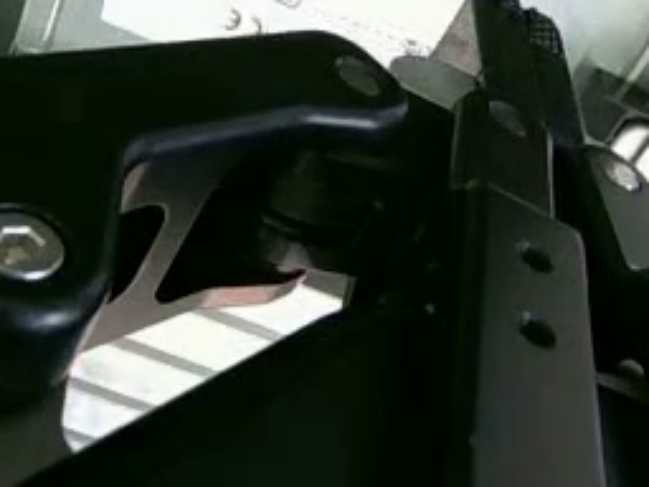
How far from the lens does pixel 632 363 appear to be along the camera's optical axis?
97 mm

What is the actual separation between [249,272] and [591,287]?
3.7 centimetres

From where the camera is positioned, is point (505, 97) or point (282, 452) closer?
point (282, 452)

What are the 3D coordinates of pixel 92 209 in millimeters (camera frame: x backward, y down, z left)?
(-82, -3, 18)

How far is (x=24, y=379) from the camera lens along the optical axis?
7.6 centimetres

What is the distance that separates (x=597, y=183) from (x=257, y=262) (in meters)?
0.041

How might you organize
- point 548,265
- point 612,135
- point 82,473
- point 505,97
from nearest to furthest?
point 82,473 < point 548,265 < point 505,97 < point 612,135

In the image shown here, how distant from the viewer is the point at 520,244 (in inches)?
3.70

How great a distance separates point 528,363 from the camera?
0.079m

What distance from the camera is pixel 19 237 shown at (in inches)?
3.04

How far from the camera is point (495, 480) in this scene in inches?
2.66

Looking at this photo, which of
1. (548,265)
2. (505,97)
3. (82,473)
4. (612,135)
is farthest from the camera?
(612,135)

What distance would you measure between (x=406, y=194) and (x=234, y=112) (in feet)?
0.078

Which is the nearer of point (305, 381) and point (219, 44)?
point (305, 381)

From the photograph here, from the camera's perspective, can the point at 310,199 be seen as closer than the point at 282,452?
No

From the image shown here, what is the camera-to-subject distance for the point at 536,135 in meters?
0.119

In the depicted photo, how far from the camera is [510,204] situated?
3.92 inches

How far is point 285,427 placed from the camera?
0.076 meters

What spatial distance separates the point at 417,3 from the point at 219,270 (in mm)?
122

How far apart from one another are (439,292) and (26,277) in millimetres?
36

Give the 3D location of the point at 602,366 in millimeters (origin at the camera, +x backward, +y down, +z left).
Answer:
(-102, 12, -28)

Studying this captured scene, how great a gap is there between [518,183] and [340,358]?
0.110 feet

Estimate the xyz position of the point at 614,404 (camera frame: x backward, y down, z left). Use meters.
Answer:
(-0.091, 0.015, -0.026)
